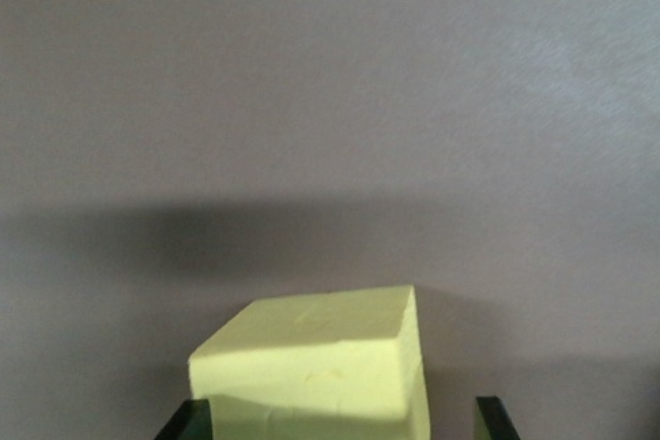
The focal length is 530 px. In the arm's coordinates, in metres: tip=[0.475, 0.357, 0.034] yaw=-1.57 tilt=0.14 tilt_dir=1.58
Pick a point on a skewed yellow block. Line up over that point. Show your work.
Skewed yellow block: pixel (310, 380)
Where the gripper would land: (343, 410)
Gap right in the image ≈ -0.004 m
Gap up in the image ≈ 0.019 m
Image right, in the arm's axes = (cos(yaw), sin(yaw)) = (cos(-1.57), sin(-1.57)) = (0.001, -1.000)
Image up, in the arm's axes = (-sin(yaw), cos(yaw)) = (1.000, 0.001)
Move = gap right · image right + gap up · image up = -0.004 · (0.001, -1.000) + 0.019 · (1.000, 0.001) = (0.019, 0.004) m
Goal = tip + move = (0.475, 0.357) + (0.019, 0.004) = (0.494, 0.361) m
Distance to move = √(0.019² + 0.004²) = 0.019 m
Lined up before the move (within 0.02 m)? 0.019 < 0.02, so yes
